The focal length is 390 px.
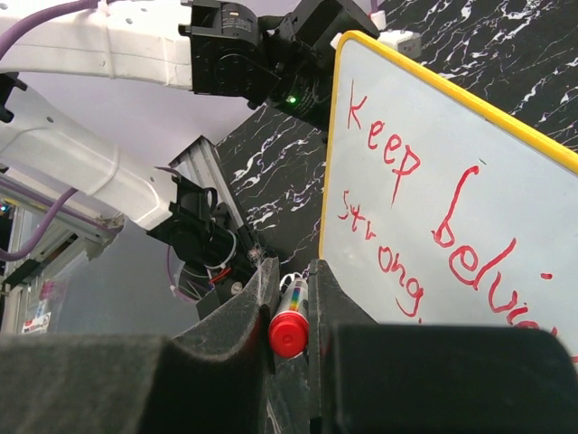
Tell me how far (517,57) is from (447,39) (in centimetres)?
11.9

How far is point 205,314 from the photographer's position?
58.1 cm

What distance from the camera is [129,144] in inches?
30.61

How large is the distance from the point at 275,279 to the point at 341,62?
257mm

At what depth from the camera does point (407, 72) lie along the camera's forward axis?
0.816 ft

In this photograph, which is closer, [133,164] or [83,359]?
[83,359]

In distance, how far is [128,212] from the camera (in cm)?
48.1

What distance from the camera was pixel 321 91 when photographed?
1.257 ft

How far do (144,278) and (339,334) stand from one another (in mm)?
726

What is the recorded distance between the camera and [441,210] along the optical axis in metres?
0.248

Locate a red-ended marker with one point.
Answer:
[290,327]

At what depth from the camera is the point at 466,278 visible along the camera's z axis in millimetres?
239

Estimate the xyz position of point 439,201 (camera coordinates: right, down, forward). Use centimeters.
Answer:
(9.7, -1.0, 24.7)

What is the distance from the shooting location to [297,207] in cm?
58.3

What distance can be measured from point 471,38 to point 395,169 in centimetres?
39.6

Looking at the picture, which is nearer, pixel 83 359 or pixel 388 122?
pixel 83 359

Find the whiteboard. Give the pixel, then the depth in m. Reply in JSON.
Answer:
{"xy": [511, 145], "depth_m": 0.187}

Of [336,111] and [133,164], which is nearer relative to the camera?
[336,111]

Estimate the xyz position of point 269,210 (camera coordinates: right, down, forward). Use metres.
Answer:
(-0.029, -0.010, 0.615)
